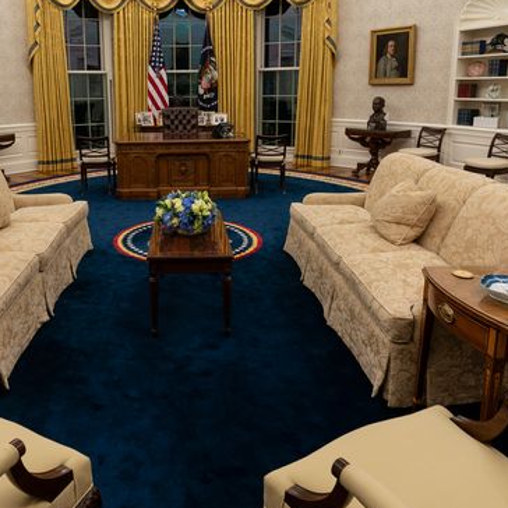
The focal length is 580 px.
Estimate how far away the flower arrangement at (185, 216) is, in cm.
357.8
